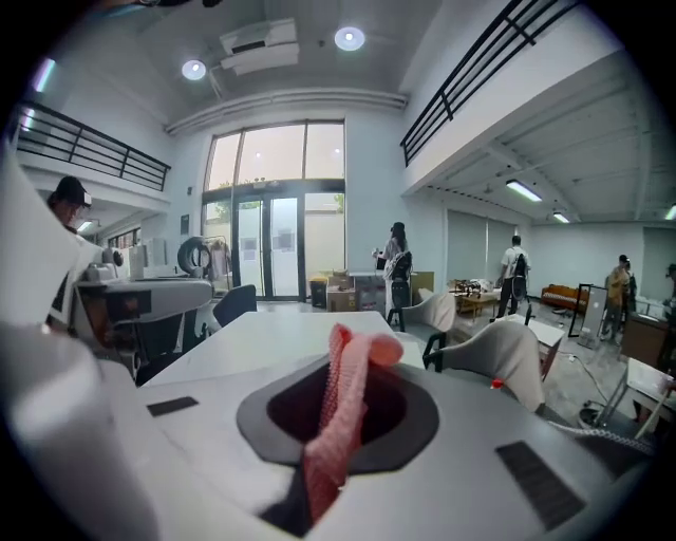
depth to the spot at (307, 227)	339.8 centimetres
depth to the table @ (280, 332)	58.8 centimetres
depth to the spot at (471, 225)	343.3 centimetres
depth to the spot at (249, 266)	336.7 centimetres
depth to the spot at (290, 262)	345.1 centimetres
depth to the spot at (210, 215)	315.2 centimetres
